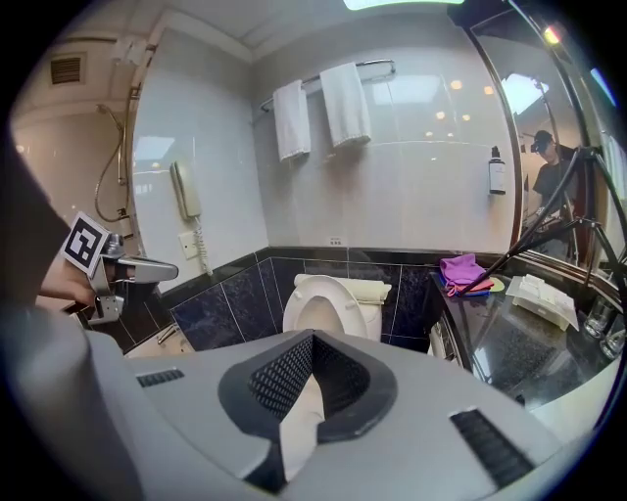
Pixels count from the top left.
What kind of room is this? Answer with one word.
Bathroom

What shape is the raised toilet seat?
A rounded oval

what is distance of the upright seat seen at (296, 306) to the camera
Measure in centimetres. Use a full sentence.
The distance between the camera and the upright seat seen at (296, 306) comes out to 58.6 cm.

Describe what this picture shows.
A wide-angle view from a gripper shows a tiled room with a toilet, towels on a wall rail, a wall phone, a dark counter with items on it, and a person reflected in a mirror.

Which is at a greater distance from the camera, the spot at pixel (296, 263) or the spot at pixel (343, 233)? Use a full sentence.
In this photo, of the spot at pixel (296, 263) and the spot at pixel (343, 233), the more distant one is the spot at pixel (296, 263).

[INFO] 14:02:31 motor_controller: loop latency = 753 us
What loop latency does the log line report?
The log line reports a loop latency of 753 us.

